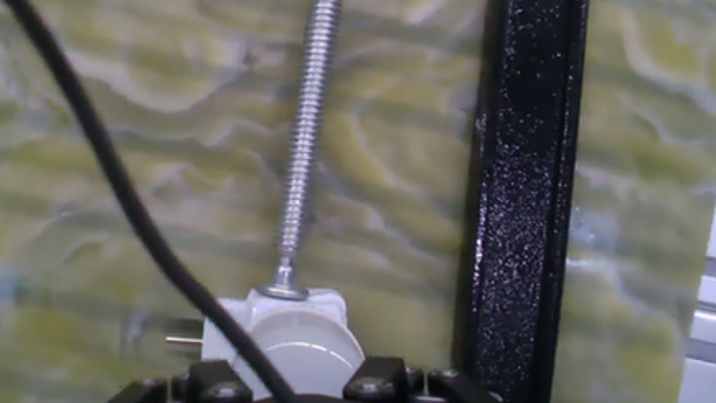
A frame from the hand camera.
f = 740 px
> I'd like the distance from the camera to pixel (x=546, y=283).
It's 341 millimeters away.
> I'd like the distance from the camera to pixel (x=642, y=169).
It's 358 millimeters away.
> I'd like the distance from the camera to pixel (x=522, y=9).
It's 341 millimeters away.
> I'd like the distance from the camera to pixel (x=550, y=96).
It's 343 millimeters away.
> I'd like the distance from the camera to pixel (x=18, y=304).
It's 335 millimeters away.
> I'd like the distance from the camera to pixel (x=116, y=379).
It's 338 millimeters away.
